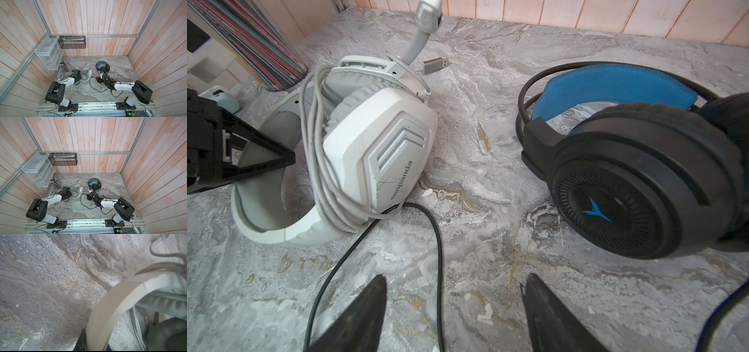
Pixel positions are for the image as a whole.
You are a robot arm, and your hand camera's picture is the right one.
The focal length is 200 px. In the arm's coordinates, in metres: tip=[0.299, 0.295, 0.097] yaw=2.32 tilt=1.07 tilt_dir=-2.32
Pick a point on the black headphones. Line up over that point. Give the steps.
Black headphones: pixel (628, 182)
Spot straight below the gripper: (466, 298)
Gap right in the image ≈ 0.100 m
Gap up in the image ≈ 0.046 m
Image right, in the arm's axes = (cos(yaw), sin(yaw)) = (cos(2.32), sin(2.32)) = (-0.681, 0.732)
Image up, in the arm's axes = (-sin(yaw), cos(yaw)) = (-0.732, -0.681)
Move = gap right × image right + gap up × image up = 0.100 × (-0.681, 0.732) + 0.046 × (-0.732, -0.681) = (-0.102, 0.042) m
New position = tip + move = (0.299, 0.295) + (-0.102, 0.042) = (0.197, 0.337) m
Distance to move = √((-0.102)² + 0.042²) = 0.110 m
Lined up to begin with (within 0.02 m)? 0.110 ≥ 0.02, so no
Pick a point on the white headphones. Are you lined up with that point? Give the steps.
White headphones: pixel (381, 143)
Spot straight below the gripper: (466, 298)
Gap right in the image ≈ -0.050 m
Gap up in the image ≈ 0.085 m
Image right, in the arm's axes = (cos(yaw), sin(yaw)) = (cos(2.32), sin(2.32)) = (-0.681, 0.732)
Image up, in the arm's axes = (-sin(yaw), cos(yaw)) = (-0.732, -0.681)
Move = gap right × image right + gap up × image up = -0.050 × (-0.681, 0.732) + 0.085 × (-0.732, -0.681) = (-0.028, -0.094) m
New position = tip + move = (0.299, 0.295) + (-0.028, -0.094) = (0.271, 0.201) m
Distance to move = √((-0.028)² + (-0.094)²) = 0.098 m
Lined up (within 0.02 m)? 0.098 ≥ 0.02, so no
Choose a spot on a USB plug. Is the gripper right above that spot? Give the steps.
USB plug: pixel (436, 65)
Spot straight below the gripper: (466, 298)
Gap right in the image ≈ -0.036 m
Gap up in the image ≈ 0.316 m
Image right, in the arm's axes = (cos(yaw), sin(yaw)) = (cos(2.32), sin(2.32)) = (-0.681, 0.732)
Image up, in the arm's axes = (-sin(yaw), cos(yaw)) = (-0.732, -0.681)
Move = gap right × image right + gap up × image up = -0.036 × (-0.681, 0.732) + 0.316 × (-0.732, -0.681) = (-0.207, -0.242) m
New position = tip + move = (0.299, 0.295) + (-0.207, -0.242) = (0.092, 0.053) m
Distance to move = √((-0.207)² + (-0.242)²) = 0.318 m
Lined up (within 0.02 m)? 0.318 ≥ 0.02, so no
